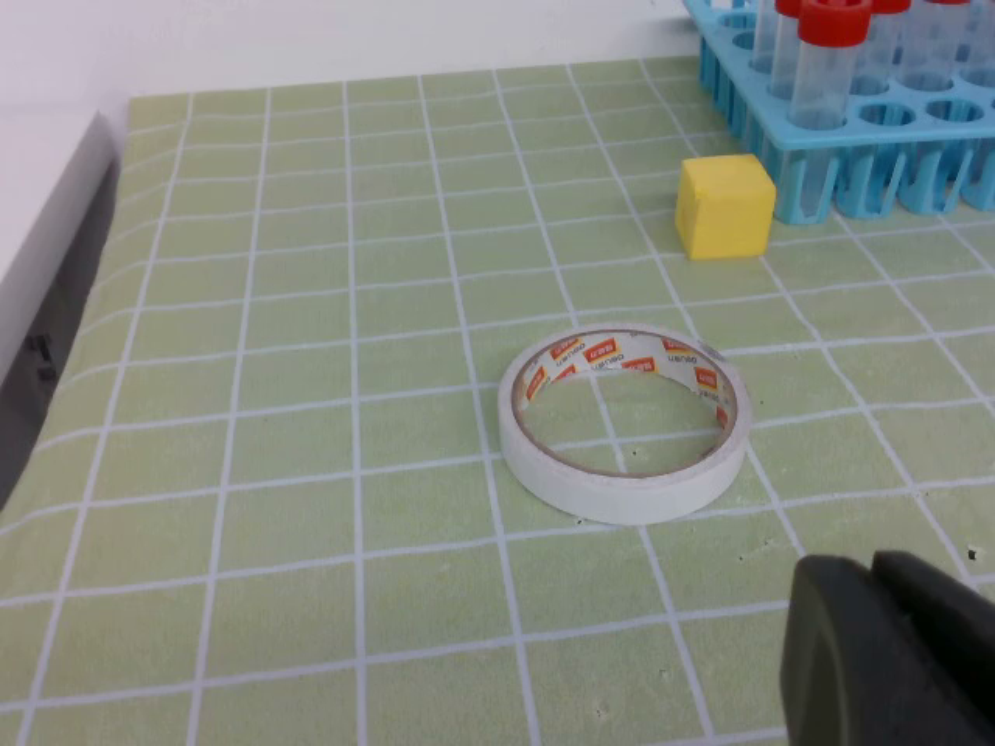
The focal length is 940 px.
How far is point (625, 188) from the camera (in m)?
0.527
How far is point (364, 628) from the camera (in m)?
0.306
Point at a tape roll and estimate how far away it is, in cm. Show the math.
Location: (599, 496)
Edge pixels: (499, 424), (750, 424)
Apparent size = 750 - 499 = 251 px
Actual size ≈ 9.2 cm
Depth = focal length × actual size / apparent size = 940 × 9.2 / 251 = 34.5 cm
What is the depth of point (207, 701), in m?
0.289
